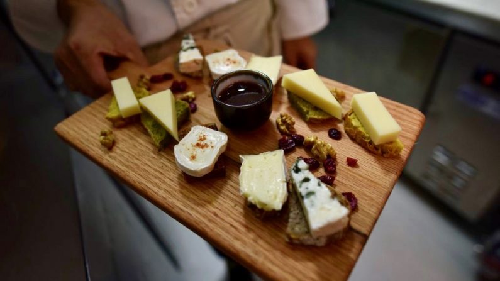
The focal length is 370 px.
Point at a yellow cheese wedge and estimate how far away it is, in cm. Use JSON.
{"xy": [312, 91], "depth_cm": 38.6}
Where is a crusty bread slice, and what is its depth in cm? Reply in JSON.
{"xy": [301, 223], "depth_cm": 29.5}
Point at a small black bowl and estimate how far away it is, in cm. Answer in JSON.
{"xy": [243, 111], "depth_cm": 35.5}
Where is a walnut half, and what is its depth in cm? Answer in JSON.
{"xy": [319, 148], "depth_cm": 34.5}
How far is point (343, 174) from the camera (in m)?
0.34
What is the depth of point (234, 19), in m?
0.52
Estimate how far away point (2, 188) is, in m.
0.42
